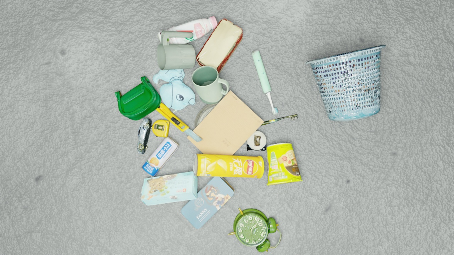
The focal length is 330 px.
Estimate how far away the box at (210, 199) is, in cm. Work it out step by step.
Edge pixels: (188, 221), (227, 182)
Actual size parallel to the image plane ≈ 17.7 cm
Size in pixels = sqrt((227 - 188)^2 + (221 - 182)^2) = 55 px
Depth = focal length * actual size / size in pixels = 330 * 17.7 / 55 = 106.2 cm
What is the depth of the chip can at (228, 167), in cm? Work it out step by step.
Edge pixels: (194, 165), (264, 167)
Actual size parallel to the image plane ≈ 21.8 cm
Size in pixels = sqrt((264 - 194)^2 + (167 - 165)^2) = 70 px
Depth = focal length * actual size / size in pixels = 330 * 21.8 / 70 = 102.8 cm
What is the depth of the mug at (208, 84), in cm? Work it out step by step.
Edge pixels: (195, 70), (221, 98)
Actual size parallel to the image plane ≈ 12.3 cm
Size in pixels = sqrt((221 - 195)^2 + (98 - 70)^2) = 38 px
Depth = focal length * actual size / size in pixels = 330 * 12.3 / 38 = 106.8 cm
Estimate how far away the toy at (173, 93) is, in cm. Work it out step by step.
Edge pixels: (162, 70), (180, 110)
Actual size parallel to the image plane ≈ 14.6 cm
Size in pixels = sqrt((180 - 162)^2 + (110 - 70)^2) = 44 px
Depth = focal length * actual size / size in pixels = 330 * 14.6 / 44 = 109.5 cm
